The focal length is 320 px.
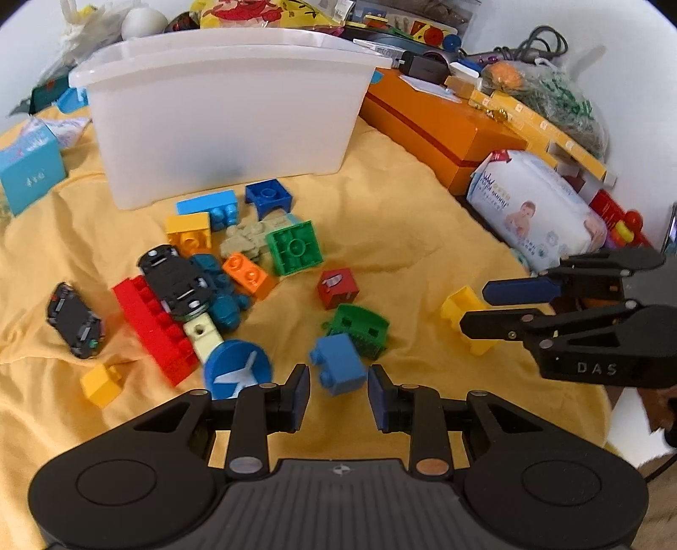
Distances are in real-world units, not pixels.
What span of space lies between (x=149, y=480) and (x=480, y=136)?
1.267 feet

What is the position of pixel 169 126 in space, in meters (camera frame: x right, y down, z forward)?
(-0.128, -0.132, 0.186)

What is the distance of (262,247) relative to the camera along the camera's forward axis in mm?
216

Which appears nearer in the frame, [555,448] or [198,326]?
[555,448]

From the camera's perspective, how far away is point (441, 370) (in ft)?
0.639

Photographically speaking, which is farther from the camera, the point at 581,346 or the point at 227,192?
the point at 227,192

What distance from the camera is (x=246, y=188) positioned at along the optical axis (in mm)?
245

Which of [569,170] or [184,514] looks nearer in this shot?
[184,514]

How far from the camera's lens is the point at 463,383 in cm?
19.2

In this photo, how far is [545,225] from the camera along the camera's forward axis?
0.905ft

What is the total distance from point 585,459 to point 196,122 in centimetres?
28.1

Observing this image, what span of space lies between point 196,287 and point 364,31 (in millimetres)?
549

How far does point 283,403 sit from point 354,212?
207mm

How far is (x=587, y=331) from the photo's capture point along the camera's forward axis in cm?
11.3

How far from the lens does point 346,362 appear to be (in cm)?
16.6

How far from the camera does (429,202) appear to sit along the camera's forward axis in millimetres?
306

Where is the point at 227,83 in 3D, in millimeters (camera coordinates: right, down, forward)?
(-81, -159, 180)
